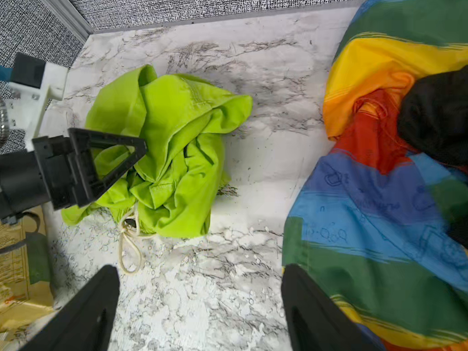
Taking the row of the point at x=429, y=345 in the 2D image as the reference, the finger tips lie above it.
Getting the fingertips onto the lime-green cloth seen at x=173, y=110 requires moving 3 centimeters to the left, 1 centimeter up and 20 centimeters forward.
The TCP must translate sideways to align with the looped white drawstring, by 10 centimeters to the left.
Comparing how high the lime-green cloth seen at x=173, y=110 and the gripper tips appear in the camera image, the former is higher.
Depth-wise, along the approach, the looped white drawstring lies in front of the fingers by 18 centimeters.
